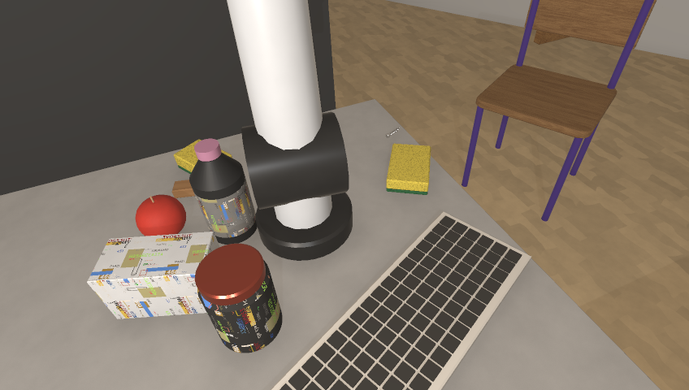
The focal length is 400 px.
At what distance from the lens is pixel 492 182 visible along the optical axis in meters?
1.922

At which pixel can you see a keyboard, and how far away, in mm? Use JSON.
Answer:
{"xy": [414, 315], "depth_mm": 452}

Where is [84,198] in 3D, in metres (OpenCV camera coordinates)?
(-0.427, 0.006, 0.652)

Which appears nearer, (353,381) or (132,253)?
(353,381)

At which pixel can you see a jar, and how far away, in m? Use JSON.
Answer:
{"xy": [240, 297], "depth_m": 0.376}

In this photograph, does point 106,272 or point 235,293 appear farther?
point 106,272

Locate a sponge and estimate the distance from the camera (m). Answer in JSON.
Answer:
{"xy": [409, 169], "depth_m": 0.628}

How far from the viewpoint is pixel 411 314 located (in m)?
0.450

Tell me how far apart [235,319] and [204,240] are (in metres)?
0.118

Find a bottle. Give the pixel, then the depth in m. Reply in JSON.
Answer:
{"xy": [223, 193], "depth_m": 0.501}

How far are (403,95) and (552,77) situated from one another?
1.021 meters

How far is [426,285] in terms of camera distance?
477 mm

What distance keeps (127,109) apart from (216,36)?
10.72 inches

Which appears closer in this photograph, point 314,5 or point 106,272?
point 106,272

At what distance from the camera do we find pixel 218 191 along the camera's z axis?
49.6 centimetres

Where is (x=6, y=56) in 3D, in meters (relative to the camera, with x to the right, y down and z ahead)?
(-0.670, -0.274, 0.786)

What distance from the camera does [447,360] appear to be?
410 mm

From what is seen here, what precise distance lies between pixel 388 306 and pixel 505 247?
0.583ft

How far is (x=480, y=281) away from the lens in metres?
0.478

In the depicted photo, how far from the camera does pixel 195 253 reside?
1.486ft

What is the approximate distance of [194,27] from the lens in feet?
2.902
